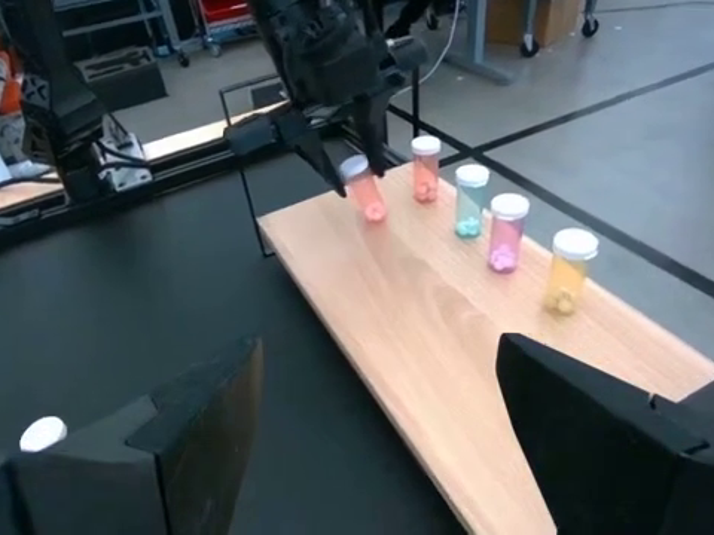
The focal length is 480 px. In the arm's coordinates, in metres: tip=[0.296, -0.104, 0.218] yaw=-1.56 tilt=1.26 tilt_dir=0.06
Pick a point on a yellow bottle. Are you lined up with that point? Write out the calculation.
Yellow bottle: pixel (576, 242)
Going straight down, the gripper lands: below the image
Gap right in the image ~ 0.137 m
Gap up in the image ~ 0.189 m
Image right, in the arm's axes = (cos(yaw), sin(yaw)) = (cos(-1.56), sin(-1.56)) = (0.011, -1.000)
Image up, in the arm's axes = (-sin(yaw), cos(yaw)) = (1.000, 0.011)
Move = gap right * image right + gap up * image up = 0.137 * (0.011, -1.000) + 0.189 * (1.000, 0.011) = (0.191, -0.135) m
Target = tip + move = (0.296, -0.104) + (0.191, -0.135) = (0.487, -0.239) m
Distance to move = sqrt(0.191**2 + (-0.135)**2) = 0.234 m
Lined up (within 0.02 m)? 0.234 >= 0.02, so no
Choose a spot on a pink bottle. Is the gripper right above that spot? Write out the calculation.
Pink bottle: pixel (510, 205)
Going straight down, the gripper lands: below the image
Gap right in the image ~ 0.108 m
Gap up in the image ~ 0.241 m
Image right, in the arm's axes = (cos(yaw), sin(yaw)) = (cos(-1.56), sin(-1.56)) = (0.011, -1.000)
Image up, in the arm's axes = (-sin(yaw), cos(yaw)) = (1.000, 0.011)
Move = gap right * image right + gap up * image up = 0.108 * (0.011, -1.000) + 0.241 * (1.000, 0.011) = (0.242, -0.105) m
Target = tip + move = (0.296, -0.104) + (0.242, -0.105) = (0.538, -0.209) m
Distance to move = sqrt(0.242**2 + (-0.105)**2) = 0.264 m
Lined up (within 0.02 m)? 0.264 >= 0.02, so no
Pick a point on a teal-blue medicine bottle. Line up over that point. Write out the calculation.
Teal-blue medicine bottle: pixel (470, 173)
Going straight down, the gripper lands: below the image
Gap right in the image ~ 0.090 m
Gap up in the image ~ 0.298 m
Image right, in the arm's axes = (cos(yaw), sin(yaw)) = (cos(-1.56), sin(-1.56)) = (0.011, -1.000)
Image up, in the arm's axes = (-sin(yaw), cos(yaw)) = (1.000, 0.011)
Move = gap right * image right + gap up * image up = 0.090 * (0.011, -1.000) + 0.298 * (1.000, 0.011) = (0.299, -0.087) m
Target = tip + move = (0.296, -0.104) + (0.299, -0.087) = (0.595, -0.191) m
Distance to move = sqrt(0.299**2 + (-0.087)**2) = 0.311 m
Lined up before moving (within 0.02 m)? 0.311 >= 0.02, so no
